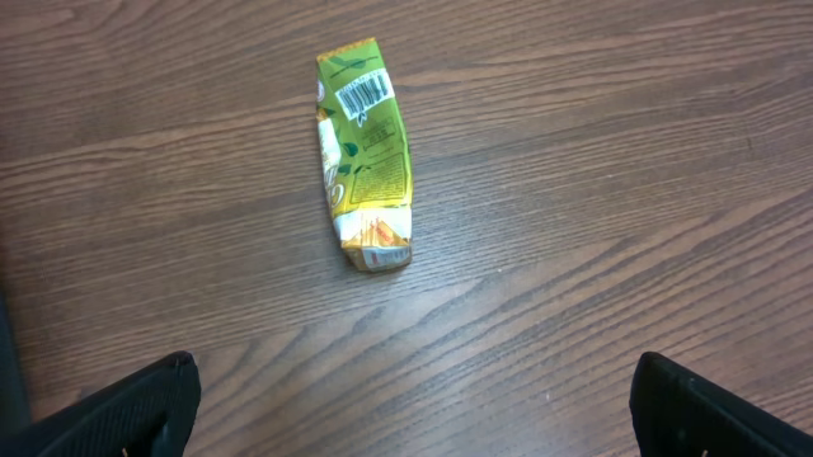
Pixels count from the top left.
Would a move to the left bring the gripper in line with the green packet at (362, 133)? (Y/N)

Y

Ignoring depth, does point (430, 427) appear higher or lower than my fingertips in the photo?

Lower

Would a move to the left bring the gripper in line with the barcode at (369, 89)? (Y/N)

Y

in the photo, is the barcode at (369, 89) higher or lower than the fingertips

Higher

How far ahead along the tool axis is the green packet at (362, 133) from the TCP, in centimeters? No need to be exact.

Approximately 17 cm

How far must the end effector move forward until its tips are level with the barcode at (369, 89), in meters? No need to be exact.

Approximately 0.18 m

